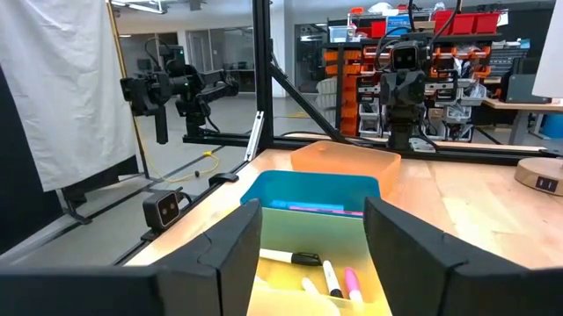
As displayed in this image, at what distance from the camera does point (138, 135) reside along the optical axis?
8.859ft

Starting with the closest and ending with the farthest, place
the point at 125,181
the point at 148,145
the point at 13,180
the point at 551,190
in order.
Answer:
the point at 551,190 < the point at 13,180 < the point at 125,181 < the point at 148,145

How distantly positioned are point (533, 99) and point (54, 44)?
3.276 metres

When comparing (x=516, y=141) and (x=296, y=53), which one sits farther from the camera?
(x=296, y=53)

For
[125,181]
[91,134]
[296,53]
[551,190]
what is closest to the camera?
[551,190]

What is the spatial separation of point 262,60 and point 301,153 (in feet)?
0.939

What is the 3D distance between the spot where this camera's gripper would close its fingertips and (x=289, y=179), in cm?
36.8

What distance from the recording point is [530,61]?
1963mm

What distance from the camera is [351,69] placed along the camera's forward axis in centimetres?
263.2

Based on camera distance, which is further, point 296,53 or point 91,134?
point 296,53

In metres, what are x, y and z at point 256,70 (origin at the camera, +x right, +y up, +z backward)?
(-0.071, 0.235, -0.751)

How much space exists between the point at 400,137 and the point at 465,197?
24.1cm

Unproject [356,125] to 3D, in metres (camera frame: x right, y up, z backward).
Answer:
(0.697, 0.317, -2.695)

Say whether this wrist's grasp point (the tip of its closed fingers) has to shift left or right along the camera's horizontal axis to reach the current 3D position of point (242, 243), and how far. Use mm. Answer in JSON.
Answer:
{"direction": "left", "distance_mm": 21}

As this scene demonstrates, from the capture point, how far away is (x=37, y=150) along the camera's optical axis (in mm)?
1838

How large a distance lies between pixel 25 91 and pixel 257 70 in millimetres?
1838

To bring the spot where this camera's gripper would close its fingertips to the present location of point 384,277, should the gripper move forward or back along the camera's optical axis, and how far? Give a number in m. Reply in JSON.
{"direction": "back", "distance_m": 0.022}

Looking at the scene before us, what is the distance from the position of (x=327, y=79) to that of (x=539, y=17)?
7.749ft

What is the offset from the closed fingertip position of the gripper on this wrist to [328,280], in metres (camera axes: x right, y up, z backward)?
(0.039, -0.116, -0.203)

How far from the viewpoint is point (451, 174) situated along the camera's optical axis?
24.27 inches

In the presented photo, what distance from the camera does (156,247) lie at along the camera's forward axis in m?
0.394

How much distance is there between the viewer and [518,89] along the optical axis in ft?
6.411

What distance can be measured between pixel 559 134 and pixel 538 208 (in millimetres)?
3997

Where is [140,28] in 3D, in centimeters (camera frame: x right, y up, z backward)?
(-236.2, 216.4, -463.9)

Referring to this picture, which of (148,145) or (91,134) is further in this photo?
(148,145)

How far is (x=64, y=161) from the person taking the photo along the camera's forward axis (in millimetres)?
2015

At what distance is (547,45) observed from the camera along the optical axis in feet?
1.623
